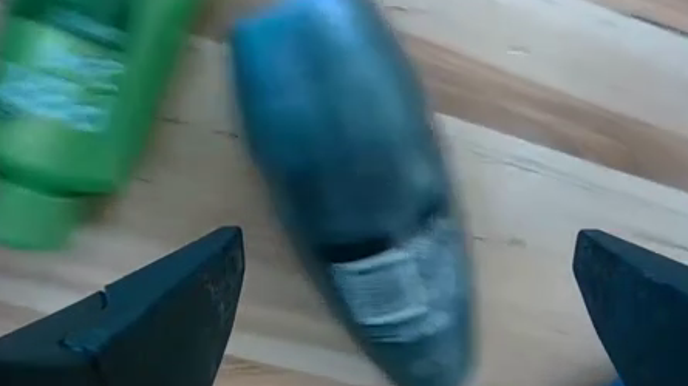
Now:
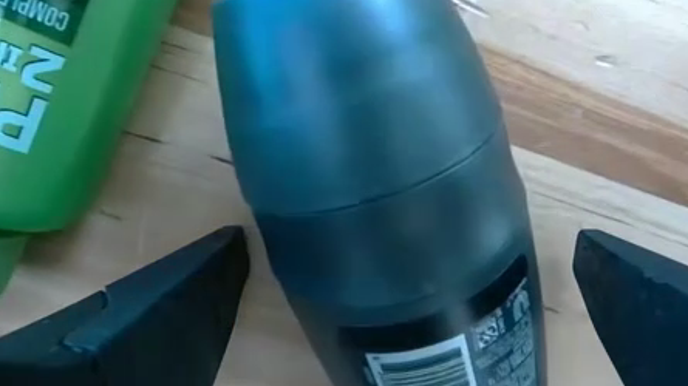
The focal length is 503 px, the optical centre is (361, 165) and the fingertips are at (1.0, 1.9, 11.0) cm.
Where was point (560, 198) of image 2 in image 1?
[486, 154]
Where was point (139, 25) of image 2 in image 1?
[169, 37]
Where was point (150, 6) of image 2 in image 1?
[174, 23]
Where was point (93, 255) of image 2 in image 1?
[133, 210]
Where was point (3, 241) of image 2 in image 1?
[72, 200]
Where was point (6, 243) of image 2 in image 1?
[74, 201]
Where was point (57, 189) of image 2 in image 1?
[117, 160]
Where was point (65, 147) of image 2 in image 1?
[120, 129]
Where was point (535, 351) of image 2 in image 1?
[459, 259]
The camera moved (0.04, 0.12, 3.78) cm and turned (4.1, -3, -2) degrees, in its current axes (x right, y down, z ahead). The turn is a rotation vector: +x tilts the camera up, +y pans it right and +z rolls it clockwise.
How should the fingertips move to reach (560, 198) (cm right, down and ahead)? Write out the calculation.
Same point in image 1: (486, 154)
Lens distortion: small
With the camera's turn undone = (486, 154) rotated by (-4.1, 3, 2) degrees = (514, 195)
Parallax in x = 514 − 560 = -46 px
Pixels from centre = 514 − 361 = 153 px
Depth = (focal length × move right − pixels from centre × move ahead) ÷ parallax = (503 × 0.04 − 153 × 3.78) ÷ (-46) = (20.12 − 578.34) ÷ (-46) = -558.22 ÷ (-46) = 12.1 cm
Right of the camera = (x − centre x) × depth ÷ focal length = (560 − 361) × 12.1 ÷ 503 = 4.8 cm
Down from the camera = (y − centre y) × depth ÷ focal length = (198 − 165) × 12.1 ÷ 503 = 0.8 cm
Offset = (right, down, depth) − fingertips = (4.8, 0.8, 12.1) − (1.0, 1.9, 11.0) = (3.8, -1.1, 1.1) cm
Between the fingers? maybe
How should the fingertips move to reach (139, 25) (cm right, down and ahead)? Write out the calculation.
Same point in image 1: (169, 37)
Lens distortion: small
With the camera's turn undone = (169, 37) rotated by (-4.1, 3, 2) degrees = (205, 71)
Parallax in x = 205 − 139 = 66 px
Pixels from centre = 205 − 361 = -156 px
Depth = (focal length × move right − pixels from centre × move ahead) ÷ parallax = (503 × 0.04 − (-156) × 3.78) ÷ 66 = (20.12 − (-589.68)) ÷ 66 = 609.8 ÷ 66 = 9.2 cm
Right of the camera = (x − centre x) × depth ÷ focal length = (139 − 361) × 9.2 ÷ 503 = -4.1 cm
Down from the camera = (y − centre y) × depth ÷ focal length = (25 − 165) × 9.2 ÷ 503 = -2.6 cm
Offset = (right, down, depth) − fingertips = (-4.1, -2.6, 9.2) − (1.0, 1.9, 11.0) = (-5.1, -4.5, -1.8) cm
Between the fingers? no
